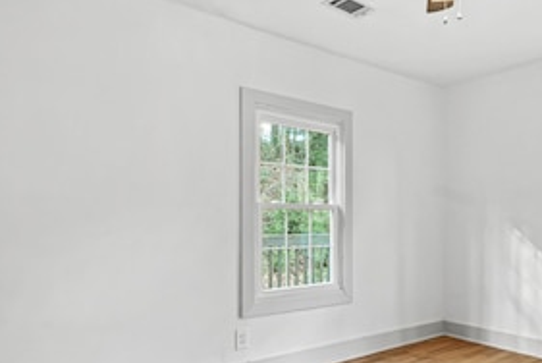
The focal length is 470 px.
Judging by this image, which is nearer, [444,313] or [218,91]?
[218,91]

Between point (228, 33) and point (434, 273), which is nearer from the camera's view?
point (228, 33)

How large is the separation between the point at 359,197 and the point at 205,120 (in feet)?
4.87

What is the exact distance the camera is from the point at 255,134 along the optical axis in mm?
3539

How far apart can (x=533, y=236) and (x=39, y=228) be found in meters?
3.60

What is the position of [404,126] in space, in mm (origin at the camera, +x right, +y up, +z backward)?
(1311, 516, -4399)

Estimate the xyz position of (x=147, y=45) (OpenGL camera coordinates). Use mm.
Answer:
(-715, 828, -3244)

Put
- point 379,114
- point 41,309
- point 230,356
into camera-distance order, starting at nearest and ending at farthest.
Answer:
point 41,309 < point 230,356 < point 379,114

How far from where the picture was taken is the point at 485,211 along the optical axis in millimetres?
4135

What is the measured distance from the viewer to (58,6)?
9.91ft

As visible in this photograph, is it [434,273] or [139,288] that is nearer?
[139,288]

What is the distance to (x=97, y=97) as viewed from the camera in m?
3.07

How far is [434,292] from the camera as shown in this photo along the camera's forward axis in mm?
4437

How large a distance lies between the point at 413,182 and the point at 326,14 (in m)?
1.87

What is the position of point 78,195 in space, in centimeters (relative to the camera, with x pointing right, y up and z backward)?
(-105, -11, -297)

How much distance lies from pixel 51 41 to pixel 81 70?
0.65 feet

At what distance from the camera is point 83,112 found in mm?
3029

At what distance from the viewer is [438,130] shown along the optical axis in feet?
15.3

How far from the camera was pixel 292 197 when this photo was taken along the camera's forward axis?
3.79 m

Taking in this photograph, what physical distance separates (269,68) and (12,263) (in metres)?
2.07

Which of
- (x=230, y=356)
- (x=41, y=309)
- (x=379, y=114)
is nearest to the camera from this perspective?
(x=41, y=309)

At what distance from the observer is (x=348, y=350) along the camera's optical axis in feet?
12.5

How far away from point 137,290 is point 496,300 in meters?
3.04
